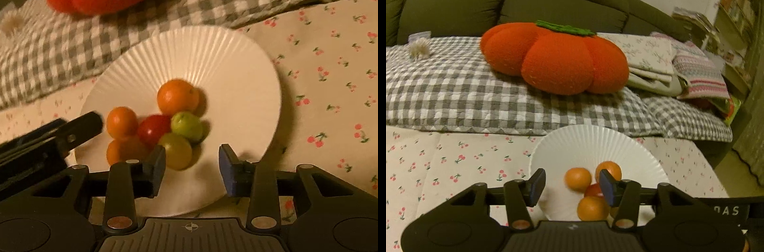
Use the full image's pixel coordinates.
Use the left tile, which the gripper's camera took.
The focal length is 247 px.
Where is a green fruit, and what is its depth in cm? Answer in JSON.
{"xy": [187, 126], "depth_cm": 21.5}
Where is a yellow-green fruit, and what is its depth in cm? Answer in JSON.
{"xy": [176, 149], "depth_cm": 20.3}
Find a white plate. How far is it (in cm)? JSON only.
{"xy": [225, 61], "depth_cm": 25.6}
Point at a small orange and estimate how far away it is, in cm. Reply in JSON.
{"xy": [122, 123], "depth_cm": 23.1}
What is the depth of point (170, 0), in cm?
33.9
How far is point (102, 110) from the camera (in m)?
0.27
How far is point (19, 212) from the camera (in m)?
0.05
